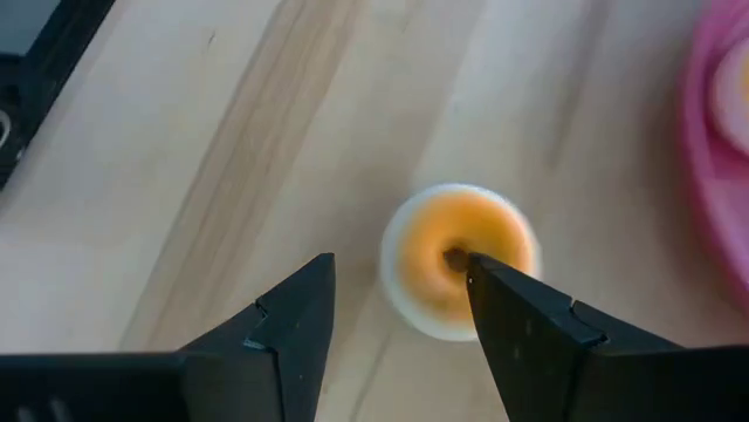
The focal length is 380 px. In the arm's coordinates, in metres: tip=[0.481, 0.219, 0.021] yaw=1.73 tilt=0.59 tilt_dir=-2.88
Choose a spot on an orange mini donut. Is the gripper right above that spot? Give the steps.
Orange mini donut: pixel (458, 266)
Where the gripper would land: (407, 274)
Gap right in the image ≈ 0.016 m
Gap up in the image ≈ 0.003 m
Image right, in the arm's axes = (cos(yaw), sin(yaw)) = (cos(1.73), sin(1.73)) = (-0.159, 0.987)
Image up, in the arm's axes = (-sin(yaw), cos(yaw)) = (-0.987, -0.159)
Move = gap right × image right + gap up × image up = 0.016 × (-0.159, 0.987) + 0.003 × (-0.987, -0.159) = (-0.006, 0.015) m
New position = tip + move = (0.481, 0.219) + (-0.006, 0.015) = (0.475, 0.234) m
Length of the move = √((-0.006)² + 0.015²) = 0.016 m
Lined up (within 0.02 m)? 0.016 < 0.02, so yes
